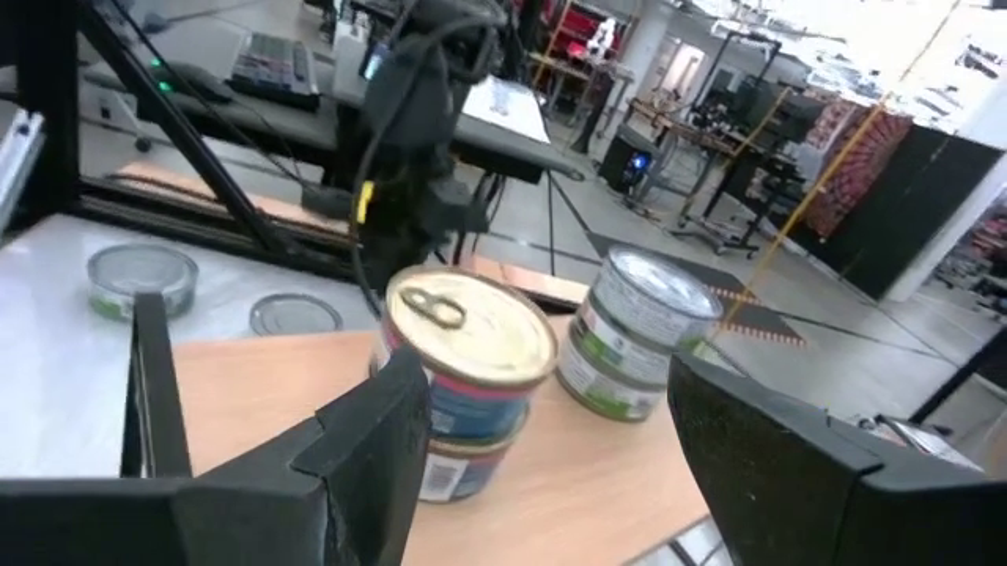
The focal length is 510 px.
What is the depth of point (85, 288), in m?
0.482
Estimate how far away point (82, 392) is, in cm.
39.5
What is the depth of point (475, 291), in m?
0.258
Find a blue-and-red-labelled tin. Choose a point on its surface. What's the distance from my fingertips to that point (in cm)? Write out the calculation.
Where the fingertips would meet: at (562, 372), depth ~ 10.9 cm
Blue-and-red-labelled tin: at (477, 330), depth ~ 23.2 cm
Ahead = object depth - fingertip depth = 23.2 - 10.9 = 12.3 cm
Right of the fingertips ~ -2.7 cm
Down from the fingertips ~ 0.2 cm
Total distance = sqrt(ahead**2 + right**2 + down**2) = sqrt(12.3**2 + (-2.7)**2 + 0.2**2) = 12.6 cm
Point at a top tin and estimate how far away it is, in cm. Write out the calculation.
Location: (652, 274)
Opposite edges: (611, 253), (721, 314)
Span in the image = sqrt((721 - 611)**2 + (314 - 253)**2) = 126 px
True span ~ 8.4 cm
Distance = focal length * true span / span in the image = 510 * 8.4 / 126 = 34.0 cm
